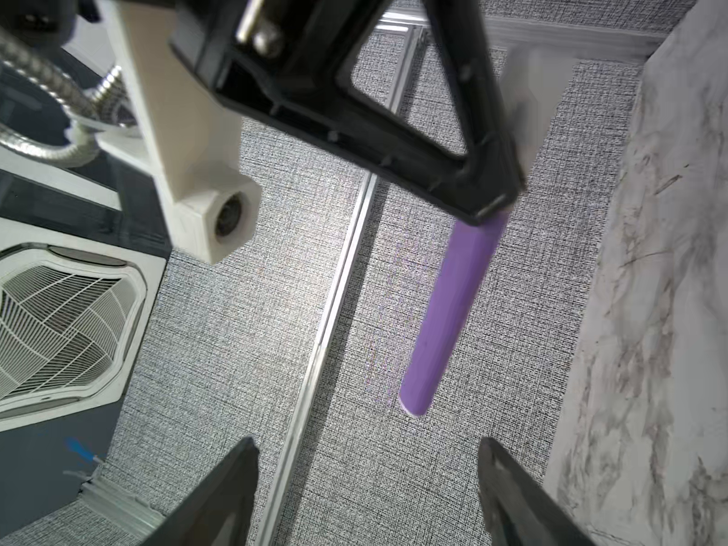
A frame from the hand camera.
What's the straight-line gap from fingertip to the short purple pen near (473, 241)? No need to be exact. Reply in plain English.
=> The short purple pen near (473, 241) is located 3in from the end effector's fingertips.
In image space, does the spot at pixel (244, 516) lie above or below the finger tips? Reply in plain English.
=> The spot at pixel (244, 516) appears below the finger tips in the frame.
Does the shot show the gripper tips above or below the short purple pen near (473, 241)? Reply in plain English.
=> In the shot, the gripper tips are below the short purple pen near (473, 241).
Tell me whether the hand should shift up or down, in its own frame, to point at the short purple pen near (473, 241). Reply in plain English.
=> For pointing at the short purple pen near (473, 241), the required vertical shift in gripper coordinates is up.
